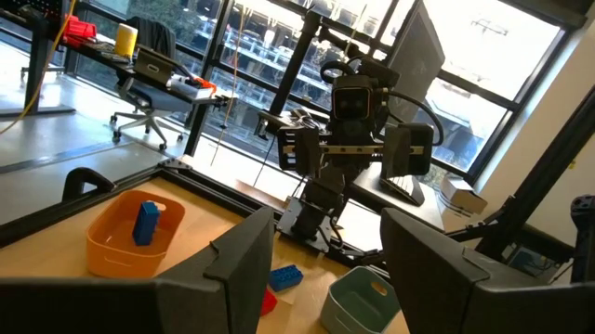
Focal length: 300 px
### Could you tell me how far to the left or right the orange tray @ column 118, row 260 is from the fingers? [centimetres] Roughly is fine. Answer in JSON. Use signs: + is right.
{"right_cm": -25}

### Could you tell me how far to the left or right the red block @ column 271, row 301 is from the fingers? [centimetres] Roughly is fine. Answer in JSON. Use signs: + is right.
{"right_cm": -6}

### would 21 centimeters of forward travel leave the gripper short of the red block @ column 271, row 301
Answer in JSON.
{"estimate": true}

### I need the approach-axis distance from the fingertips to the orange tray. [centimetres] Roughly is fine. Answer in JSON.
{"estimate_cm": 23}

